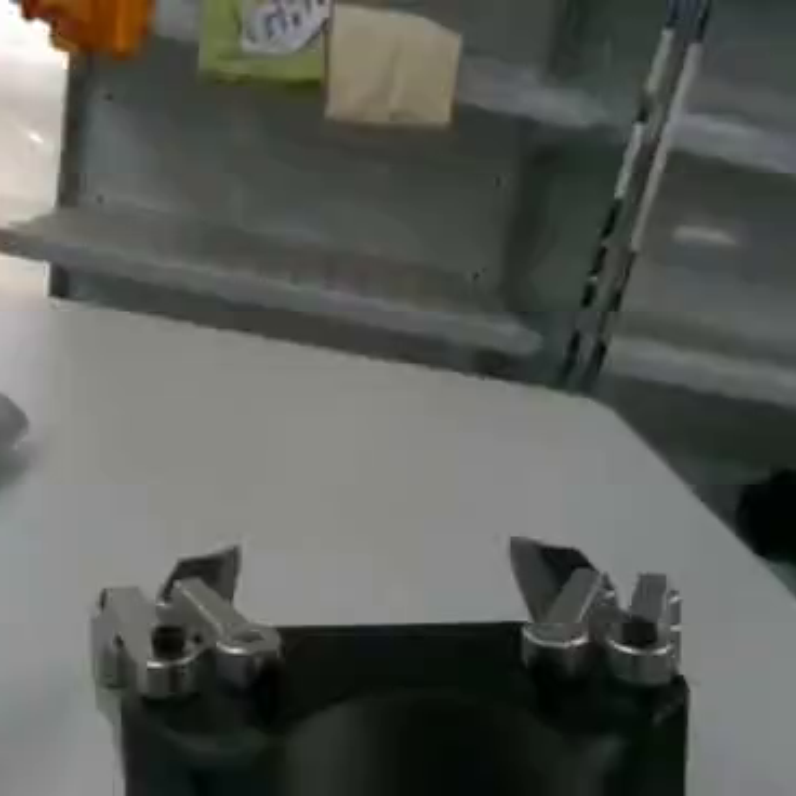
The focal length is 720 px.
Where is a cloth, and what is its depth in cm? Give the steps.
Position in the image: (394, 52)
Edges: (332, 61), (454, 76)
Apparent size = sqrt((454 - 332)^2 + (76 - 61)^2) = 123 px
True size: about 18.2 cm
Distance = focal length * true size / apparent size = 720 * 18.2 / 123 = 106.5 cm
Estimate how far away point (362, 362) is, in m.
0.639
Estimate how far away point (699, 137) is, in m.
1.074
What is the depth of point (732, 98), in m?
1.431
